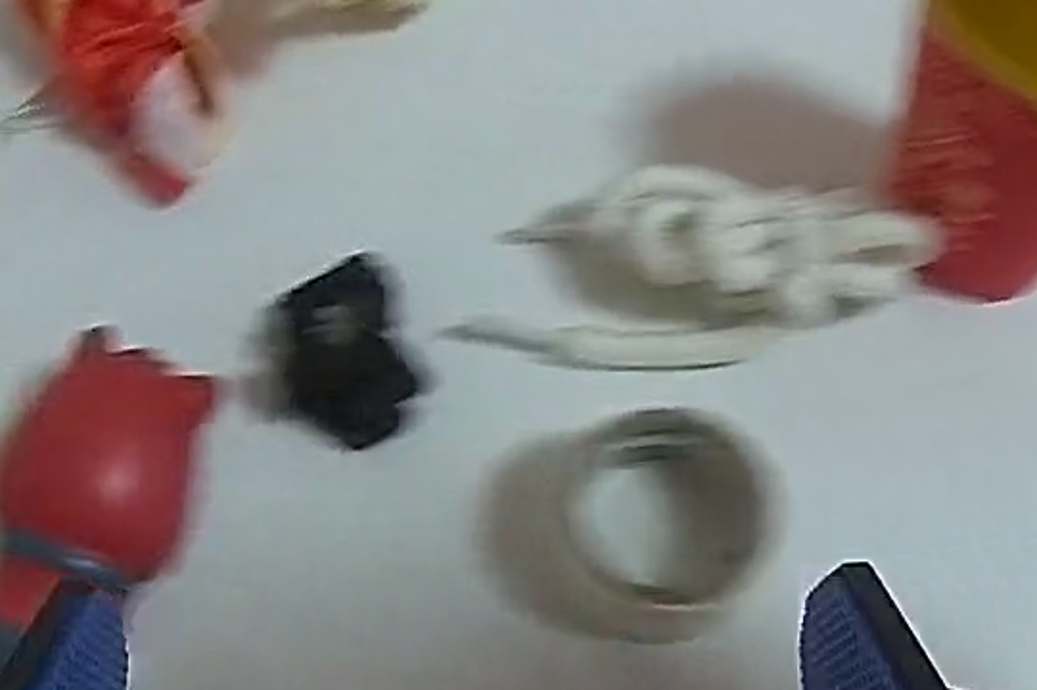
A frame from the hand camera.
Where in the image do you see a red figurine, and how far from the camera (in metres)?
(98, 476), 0.23 m
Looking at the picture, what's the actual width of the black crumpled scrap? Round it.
0.03 m
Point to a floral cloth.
No floral cloth in view, so I can't say.
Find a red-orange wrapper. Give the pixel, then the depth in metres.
(117, 35), 0.30 m
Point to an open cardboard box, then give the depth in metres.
I don't see any open cardboard box in this image.
